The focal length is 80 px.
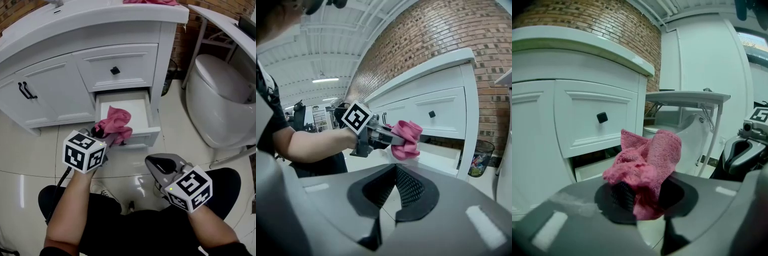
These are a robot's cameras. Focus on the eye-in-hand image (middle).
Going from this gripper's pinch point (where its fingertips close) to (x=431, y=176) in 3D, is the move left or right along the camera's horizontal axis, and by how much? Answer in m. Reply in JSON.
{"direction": "right", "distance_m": 0.038}

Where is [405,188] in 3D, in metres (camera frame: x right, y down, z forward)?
(0.024, 0.075, 0.076)

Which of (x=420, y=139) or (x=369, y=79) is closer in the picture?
(x=420, y=139)

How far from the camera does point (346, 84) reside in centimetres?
386.1

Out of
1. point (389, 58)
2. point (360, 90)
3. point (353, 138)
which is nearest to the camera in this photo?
point (353, 138)

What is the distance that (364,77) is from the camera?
192.3cm

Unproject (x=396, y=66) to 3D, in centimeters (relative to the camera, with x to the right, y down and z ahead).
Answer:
(15.7, -94.0, 95.7)

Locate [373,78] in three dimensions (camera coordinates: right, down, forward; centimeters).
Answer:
(-25.9, -111.2, 153.0)

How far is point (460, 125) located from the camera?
0.724 ft

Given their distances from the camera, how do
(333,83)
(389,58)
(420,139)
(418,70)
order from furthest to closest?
(333,83) → (389,58) → (420,139) → (418,70)

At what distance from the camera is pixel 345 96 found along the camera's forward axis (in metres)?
5.117

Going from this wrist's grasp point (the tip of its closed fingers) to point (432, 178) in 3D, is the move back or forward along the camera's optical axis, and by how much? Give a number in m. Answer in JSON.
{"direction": "back", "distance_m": 0.049}

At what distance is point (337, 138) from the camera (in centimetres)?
19.5

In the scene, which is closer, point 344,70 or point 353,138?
point 353,138

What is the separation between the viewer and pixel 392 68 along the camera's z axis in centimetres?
102.5

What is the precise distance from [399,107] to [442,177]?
0.492m

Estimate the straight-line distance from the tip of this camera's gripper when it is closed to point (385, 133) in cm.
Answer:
10.6

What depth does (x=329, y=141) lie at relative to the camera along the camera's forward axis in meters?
0.186

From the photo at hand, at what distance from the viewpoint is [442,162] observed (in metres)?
0.297

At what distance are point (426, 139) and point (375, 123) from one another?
0.476 metres

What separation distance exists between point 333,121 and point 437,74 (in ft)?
20.601

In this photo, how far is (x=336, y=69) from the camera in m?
2.489

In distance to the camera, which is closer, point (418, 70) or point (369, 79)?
point (418, 70)

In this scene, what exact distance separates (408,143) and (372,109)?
0.755 m

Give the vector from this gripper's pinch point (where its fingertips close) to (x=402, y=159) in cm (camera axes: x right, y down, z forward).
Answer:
(4.4, 4.7, 11.1)

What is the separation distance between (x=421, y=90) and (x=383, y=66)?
4.213 ft

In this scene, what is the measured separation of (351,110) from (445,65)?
1.274 ft
